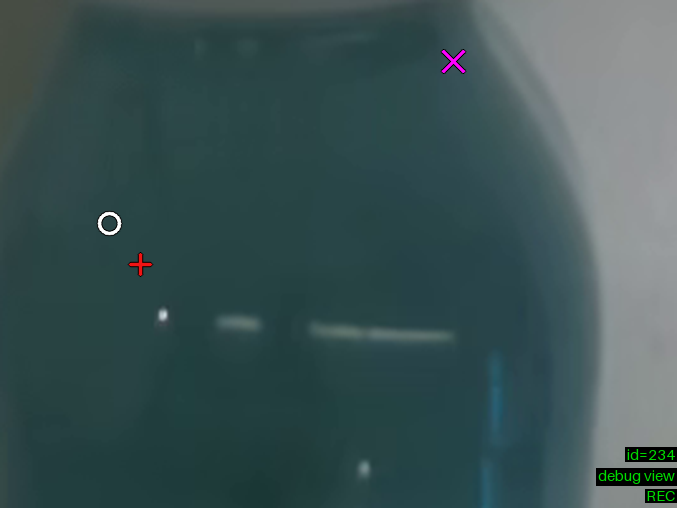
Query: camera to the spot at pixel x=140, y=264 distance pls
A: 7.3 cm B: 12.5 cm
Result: B: 12.5 cm
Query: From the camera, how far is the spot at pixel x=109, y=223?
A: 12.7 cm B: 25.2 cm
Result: A: 12.7 cm
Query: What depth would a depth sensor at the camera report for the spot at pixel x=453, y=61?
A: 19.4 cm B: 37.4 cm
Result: A: 19.4 cm
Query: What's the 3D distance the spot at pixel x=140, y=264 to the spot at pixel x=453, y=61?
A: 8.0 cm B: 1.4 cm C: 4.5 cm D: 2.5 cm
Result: A: 8.0 cm
